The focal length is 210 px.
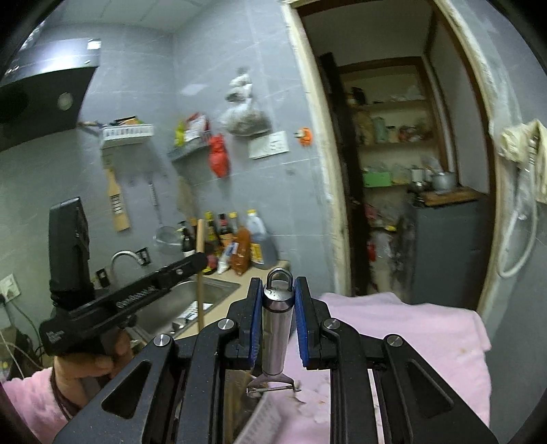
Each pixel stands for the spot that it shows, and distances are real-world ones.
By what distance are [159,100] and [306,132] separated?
85.3 centimetres

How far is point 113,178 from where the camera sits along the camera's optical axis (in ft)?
2.35

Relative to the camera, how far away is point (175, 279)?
16.2cm

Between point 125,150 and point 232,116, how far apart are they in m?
0.54

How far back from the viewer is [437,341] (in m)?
0.32

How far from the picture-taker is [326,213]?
2.573 ft

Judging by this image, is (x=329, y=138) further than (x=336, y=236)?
No

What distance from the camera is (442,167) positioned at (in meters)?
1.32

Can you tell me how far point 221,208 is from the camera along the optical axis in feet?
3.40

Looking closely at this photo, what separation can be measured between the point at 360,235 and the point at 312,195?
896 mm

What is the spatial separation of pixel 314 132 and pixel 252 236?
481 mm

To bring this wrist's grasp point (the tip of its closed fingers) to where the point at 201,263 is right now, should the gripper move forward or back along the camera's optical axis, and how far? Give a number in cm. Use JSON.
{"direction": "forward", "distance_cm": 7.1}

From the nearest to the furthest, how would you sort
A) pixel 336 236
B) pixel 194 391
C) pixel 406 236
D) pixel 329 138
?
pixel 194 391, pixel 329 138, pixel 336 236, pixel 406 236

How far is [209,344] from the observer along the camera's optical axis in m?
0.07

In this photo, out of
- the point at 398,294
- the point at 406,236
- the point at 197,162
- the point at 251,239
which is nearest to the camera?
the point at 251,239

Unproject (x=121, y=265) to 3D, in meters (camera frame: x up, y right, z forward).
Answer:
(-0.161, -0.691, 0.759)

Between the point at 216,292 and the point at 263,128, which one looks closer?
the point at 263,128

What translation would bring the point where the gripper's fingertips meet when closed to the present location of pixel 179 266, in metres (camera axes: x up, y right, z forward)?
(0.004, -0.087, 0.045)

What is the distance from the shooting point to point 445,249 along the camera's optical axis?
2.777 feet

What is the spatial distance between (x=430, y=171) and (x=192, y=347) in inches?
74.07

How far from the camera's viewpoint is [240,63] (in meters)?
0.72

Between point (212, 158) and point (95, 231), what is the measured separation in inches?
24.48

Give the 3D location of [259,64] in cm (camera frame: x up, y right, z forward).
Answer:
(70.4, -6.6, 68.9)

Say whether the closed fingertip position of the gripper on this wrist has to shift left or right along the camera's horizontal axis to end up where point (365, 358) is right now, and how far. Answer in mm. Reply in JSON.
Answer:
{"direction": "right", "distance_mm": 29}

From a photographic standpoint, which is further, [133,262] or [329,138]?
[133,262]

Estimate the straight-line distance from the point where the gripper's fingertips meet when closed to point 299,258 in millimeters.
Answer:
785

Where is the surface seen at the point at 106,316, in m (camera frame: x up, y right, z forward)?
(-0.053, -0.103, 0.090)
